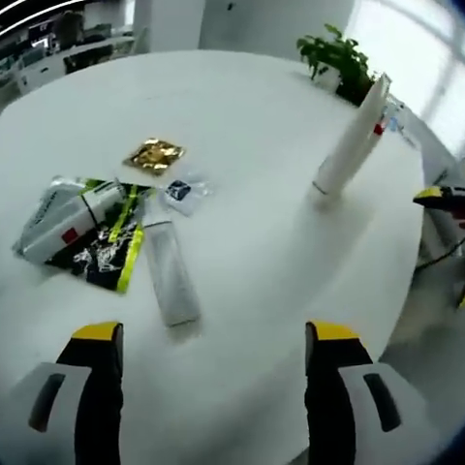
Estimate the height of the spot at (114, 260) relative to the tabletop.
0 mm
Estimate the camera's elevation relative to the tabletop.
176 mm
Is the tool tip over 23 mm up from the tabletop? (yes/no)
yes
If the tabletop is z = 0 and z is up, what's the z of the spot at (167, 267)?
30 mm
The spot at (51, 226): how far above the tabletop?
34 mm
